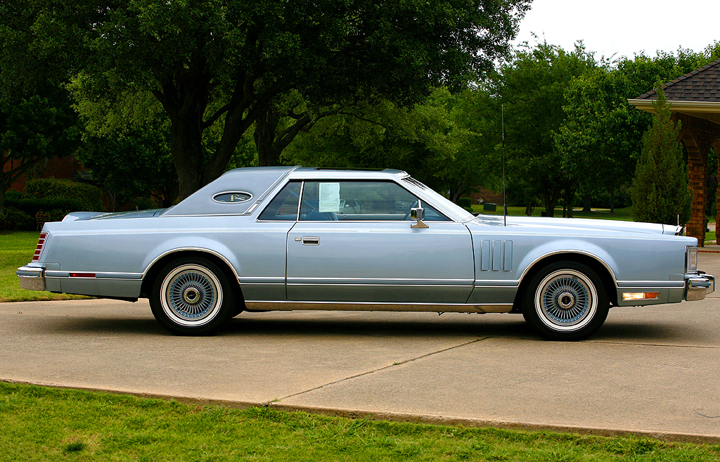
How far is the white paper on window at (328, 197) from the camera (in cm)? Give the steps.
Edge pixels: (329, 182), (329, 212)
True span ≈ 29.1 cm
Apparent span = 212 - 182 = 30 px
Focal length ≈ 780 px
Depth = focal length * true span / apparent span = 780 * 29.1 / 30 = 756.6 cm
